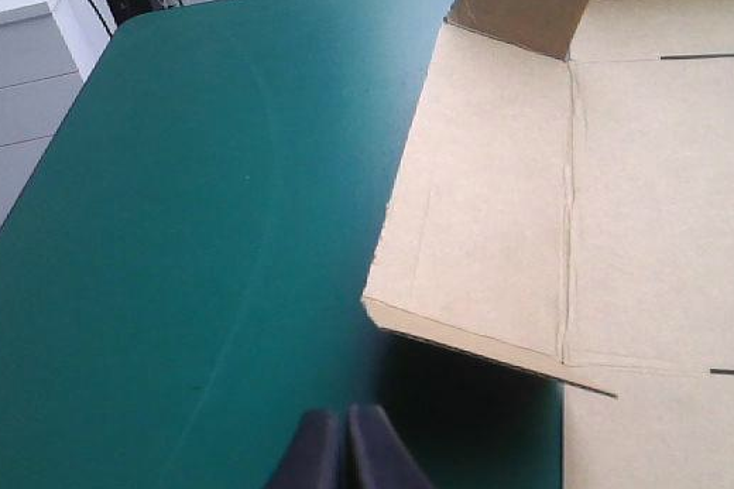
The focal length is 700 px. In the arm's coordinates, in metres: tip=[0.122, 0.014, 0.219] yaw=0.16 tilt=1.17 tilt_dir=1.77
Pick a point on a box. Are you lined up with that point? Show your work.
Box: at (652, 199)
Spot straight below the gripper: below the picture
Gap right in the picture: about 0.159 m
Gap up in the picture: about 0.234 m
Picture right, in the arm's axes = (cos(yaw), sin(yaw)) = (cos(0.16), sin(0.16)) = (0.987, 0.159)
Picture up, in the arm's axes = (-sin(yaw), cos(yaw)) = (-0.159, 0.987)
Move = gap right * picture right + gap up * picture up = 0.159 * (0.987, 0.159) + 0.234 * (-0.159, 0.987) = (0.120, 0.256) m
Goal = tip + move = (0.122, 0.014) + (0.120, 0.256) = (0.242, 0.270) m
Distance to move = sqrt(0.120^2 + 0.256^2) = 0.283 m
Lined up (within 0.02 m)? 0.283 >= 0.02, so no
